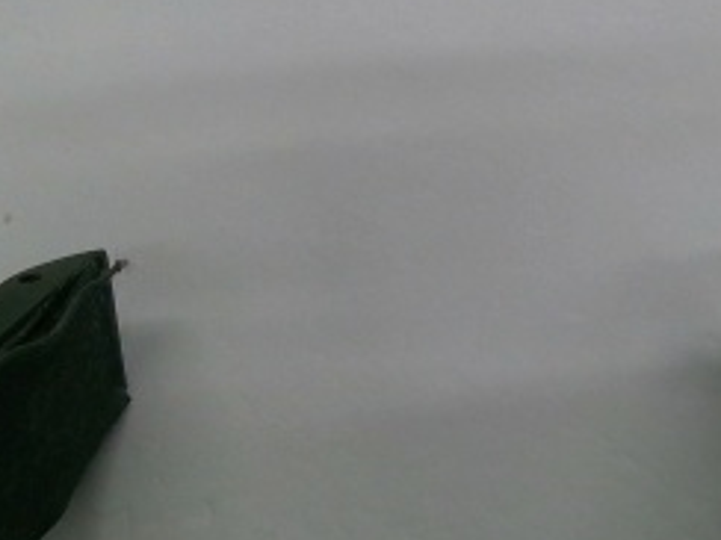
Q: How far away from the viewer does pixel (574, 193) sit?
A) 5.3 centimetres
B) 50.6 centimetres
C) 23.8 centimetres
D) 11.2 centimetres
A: D) 11.2 centimetres
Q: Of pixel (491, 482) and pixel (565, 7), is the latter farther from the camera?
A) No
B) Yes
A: B) Yes
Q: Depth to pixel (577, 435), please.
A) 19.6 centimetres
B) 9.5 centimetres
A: B) 9.5 centimetres
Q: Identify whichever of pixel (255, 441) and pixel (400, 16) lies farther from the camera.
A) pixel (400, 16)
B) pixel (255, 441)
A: A) pixel (400, 16)
